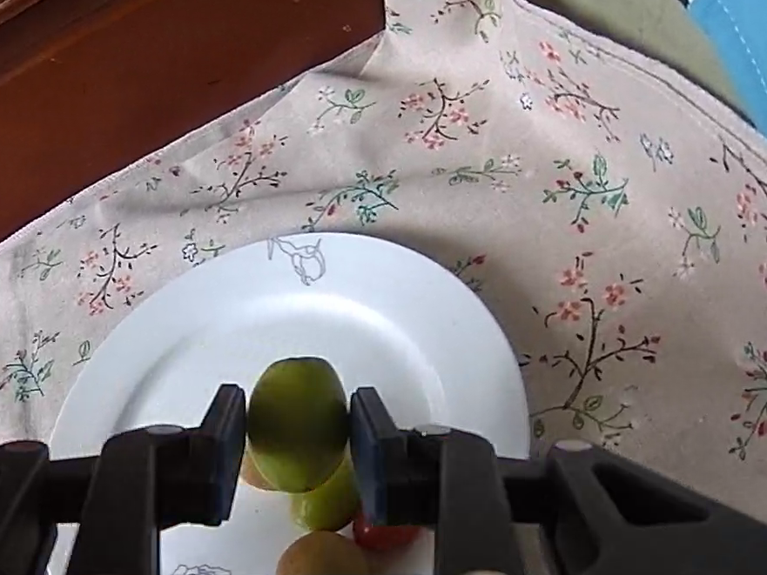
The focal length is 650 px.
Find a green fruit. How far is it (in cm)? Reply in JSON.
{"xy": [299, 419], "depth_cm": 13.7}
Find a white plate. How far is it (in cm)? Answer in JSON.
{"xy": [396, 325], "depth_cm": 25.8}
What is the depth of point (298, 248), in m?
0.296
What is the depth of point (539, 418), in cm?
21.6
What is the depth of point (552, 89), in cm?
26.5
